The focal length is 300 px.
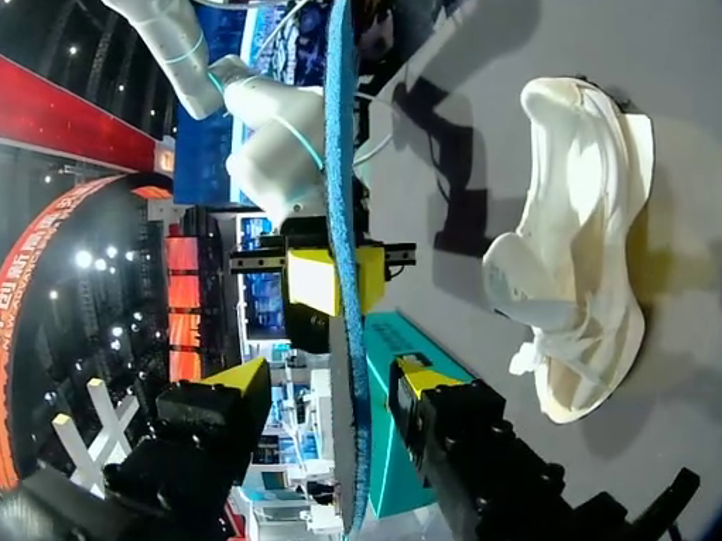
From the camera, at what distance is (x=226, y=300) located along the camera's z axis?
629.5 centimetres

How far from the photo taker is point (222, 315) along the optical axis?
6291 mm

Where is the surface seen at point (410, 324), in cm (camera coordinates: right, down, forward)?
(10.9, 11.8, 64.6)

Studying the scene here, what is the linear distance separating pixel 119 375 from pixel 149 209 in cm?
394.2

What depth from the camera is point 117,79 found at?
3.533 meters

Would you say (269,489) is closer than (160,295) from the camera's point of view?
Yes

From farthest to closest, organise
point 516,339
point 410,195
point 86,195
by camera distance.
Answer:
point 86,195 → point 410,195 → point 516,339

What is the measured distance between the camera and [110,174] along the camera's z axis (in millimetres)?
4039

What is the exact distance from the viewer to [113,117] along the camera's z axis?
3.468 metres

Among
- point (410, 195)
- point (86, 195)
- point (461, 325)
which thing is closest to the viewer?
point (461, 325)

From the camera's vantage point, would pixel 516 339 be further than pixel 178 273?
No

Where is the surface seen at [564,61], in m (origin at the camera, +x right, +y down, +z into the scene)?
(0.225, -0.216, 0.204)

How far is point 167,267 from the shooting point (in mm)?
5863

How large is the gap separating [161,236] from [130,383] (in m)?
3.618

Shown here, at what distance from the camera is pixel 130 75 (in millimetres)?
3846

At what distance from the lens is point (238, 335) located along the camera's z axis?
21.009 feet

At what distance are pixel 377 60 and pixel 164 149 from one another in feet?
18.420

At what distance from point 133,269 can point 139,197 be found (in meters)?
1.627

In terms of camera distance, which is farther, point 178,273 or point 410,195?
point 178,273

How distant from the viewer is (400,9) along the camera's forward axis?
198.8cm

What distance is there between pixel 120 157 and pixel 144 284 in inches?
121.00

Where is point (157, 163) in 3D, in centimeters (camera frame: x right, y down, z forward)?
(-462.2, -240.4, 535.6)

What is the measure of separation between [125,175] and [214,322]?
384.7 cm
